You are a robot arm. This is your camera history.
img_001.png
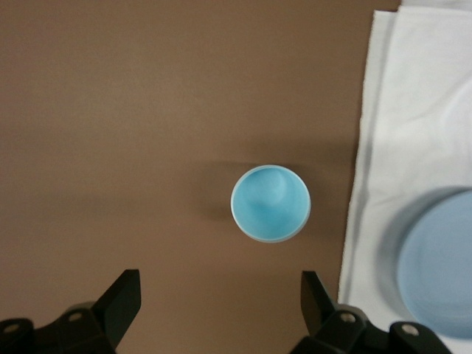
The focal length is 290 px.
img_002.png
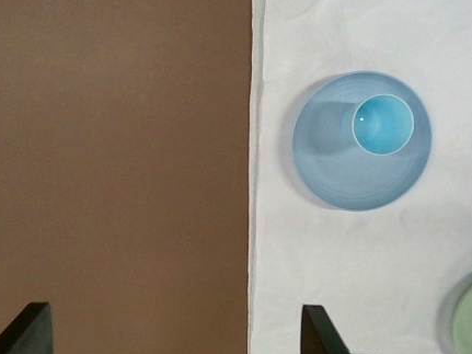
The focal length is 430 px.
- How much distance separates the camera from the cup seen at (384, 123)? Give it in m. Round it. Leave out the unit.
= 0.61
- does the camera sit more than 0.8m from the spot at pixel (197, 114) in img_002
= no
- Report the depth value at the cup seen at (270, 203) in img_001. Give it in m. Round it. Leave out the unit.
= 0.36
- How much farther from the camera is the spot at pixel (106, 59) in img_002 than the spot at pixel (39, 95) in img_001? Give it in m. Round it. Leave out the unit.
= 0.25
